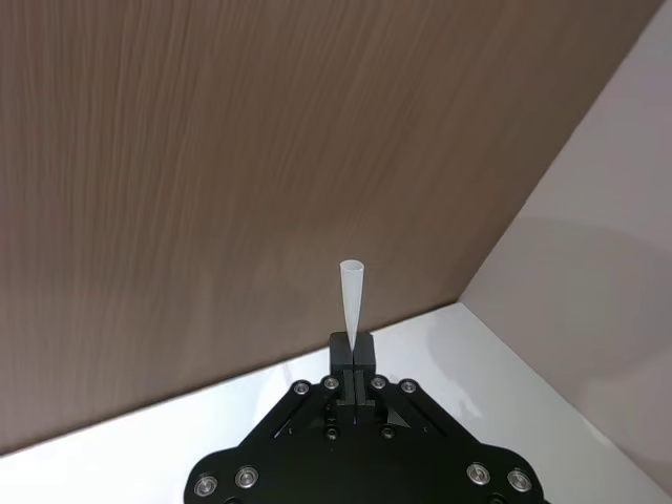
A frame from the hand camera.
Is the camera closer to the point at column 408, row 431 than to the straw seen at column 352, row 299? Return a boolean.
true
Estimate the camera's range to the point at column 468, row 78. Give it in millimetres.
I'd say 350 millimetres.
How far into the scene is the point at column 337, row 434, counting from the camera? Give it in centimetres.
12.2 centimetres.
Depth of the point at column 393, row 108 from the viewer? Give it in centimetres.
32.6 centimetres, roughly.
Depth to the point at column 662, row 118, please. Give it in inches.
The depth is 19.7 inches.
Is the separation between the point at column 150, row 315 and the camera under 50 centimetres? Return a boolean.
true
